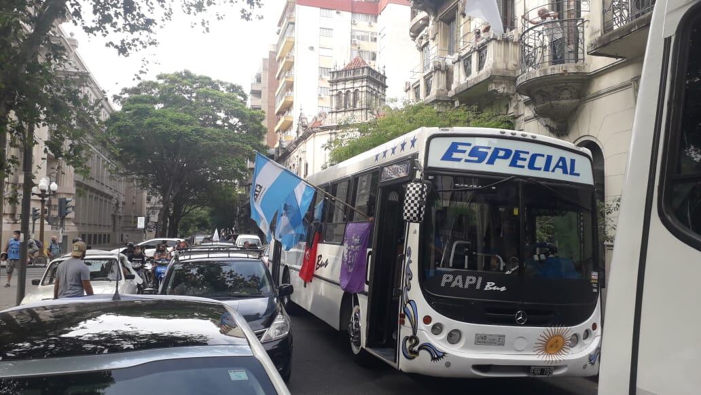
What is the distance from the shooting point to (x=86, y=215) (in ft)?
172

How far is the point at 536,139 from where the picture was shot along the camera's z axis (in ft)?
24.6

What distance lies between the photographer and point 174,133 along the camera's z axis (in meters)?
41.7

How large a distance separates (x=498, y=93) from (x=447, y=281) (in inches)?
533

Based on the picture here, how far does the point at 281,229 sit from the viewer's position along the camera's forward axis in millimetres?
12094

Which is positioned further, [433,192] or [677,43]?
[433,192]

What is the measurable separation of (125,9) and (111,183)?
6009cm

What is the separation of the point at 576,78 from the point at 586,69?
0.33 meters

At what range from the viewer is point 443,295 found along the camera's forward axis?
684cm

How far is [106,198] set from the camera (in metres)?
63.9

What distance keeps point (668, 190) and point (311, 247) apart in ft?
31.3

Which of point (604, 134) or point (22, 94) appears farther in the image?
point (604, 134)

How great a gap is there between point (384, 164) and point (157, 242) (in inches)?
1014

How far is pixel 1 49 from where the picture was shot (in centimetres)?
947

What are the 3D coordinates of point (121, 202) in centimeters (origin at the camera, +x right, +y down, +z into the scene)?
(-2995, 71, 7744)

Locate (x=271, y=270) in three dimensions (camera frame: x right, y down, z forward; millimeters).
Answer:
(-2383, 2188, 17797)

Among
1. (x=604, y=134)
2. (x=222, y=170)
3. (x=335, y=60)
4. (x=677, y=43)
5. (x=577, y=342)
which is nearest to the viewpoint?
(x=677, y=43)

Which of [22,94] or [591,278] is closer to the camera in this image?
[591,278]

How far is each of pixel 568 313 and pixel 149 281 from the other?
14987mm

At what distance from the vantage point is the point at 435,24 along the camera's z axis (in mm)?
25672

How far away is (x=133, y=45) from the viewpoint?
39.7ft

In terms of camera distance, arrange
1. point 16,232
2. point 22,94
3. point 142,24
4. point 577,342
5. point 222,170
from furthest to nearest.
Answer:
point 222,170, point 16,232, point 142,24, point 22,94, point 577,342

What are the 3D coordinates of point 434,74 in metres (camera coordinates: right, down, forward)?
(3.21, -4.70, 22.59)
